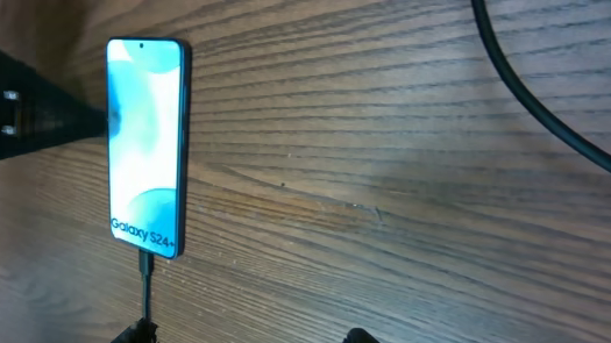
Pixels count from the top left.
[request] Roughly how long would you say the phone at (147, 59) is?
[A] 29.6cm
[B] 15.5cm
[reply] B
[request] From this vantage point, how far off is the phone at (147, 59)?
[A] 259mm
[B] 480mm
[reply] A
